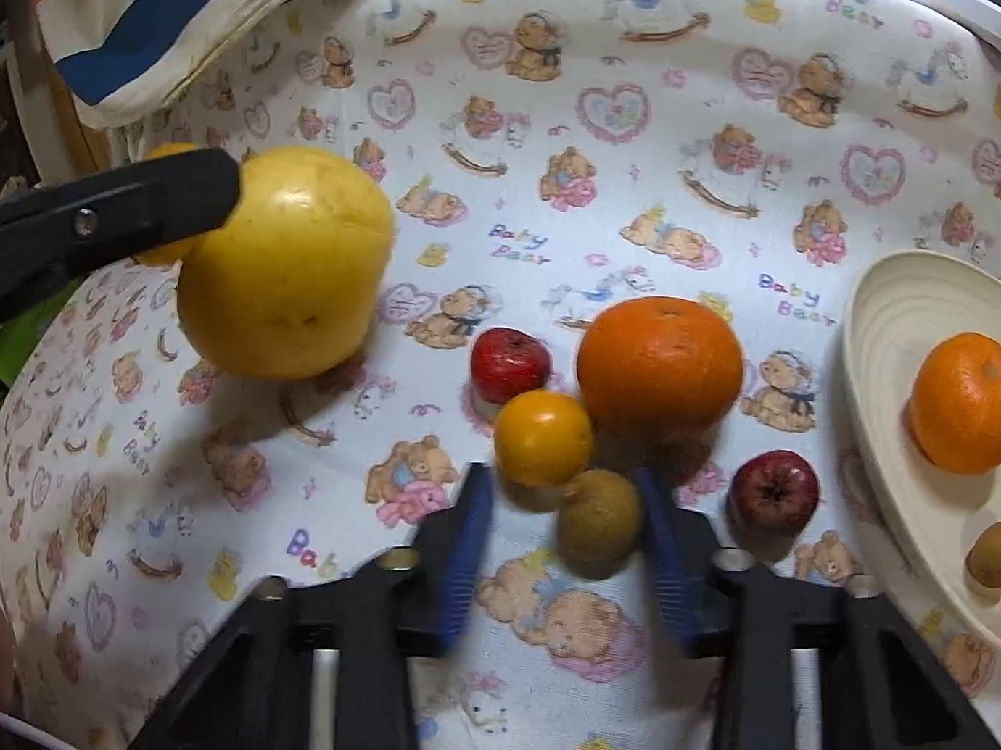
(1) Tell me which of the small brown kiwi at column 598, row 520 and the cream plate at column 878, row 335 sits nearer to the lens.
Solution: The small brown kiwi.
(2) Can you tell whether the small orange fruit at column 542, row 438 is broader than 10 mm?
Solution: Yes.
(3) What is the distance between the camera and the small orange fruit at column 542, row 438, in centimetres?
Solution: 11.3 cm.
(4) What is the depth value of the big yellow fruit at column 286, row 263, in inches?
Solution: 4.2 in.
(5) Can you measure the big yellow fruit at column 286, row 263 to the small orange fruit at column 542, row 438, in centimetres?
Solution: 8.8 cm.
